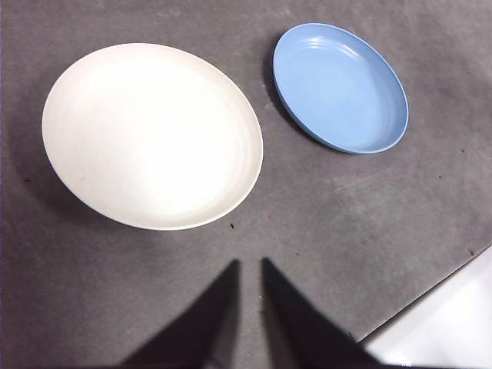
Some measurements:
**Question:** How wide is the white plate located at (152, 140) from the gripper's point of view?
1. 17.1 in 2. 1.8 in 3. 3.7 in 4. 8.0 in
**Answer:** 4. 8.0 in

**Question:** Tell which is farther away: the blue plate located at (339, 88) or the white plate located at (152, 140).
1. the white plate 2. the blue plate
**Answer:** 2. the blue plate

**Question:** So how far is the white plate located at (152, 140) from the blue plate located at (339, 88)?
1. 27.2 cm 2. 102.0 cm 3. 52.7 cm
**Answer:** 1. 27.2 cm

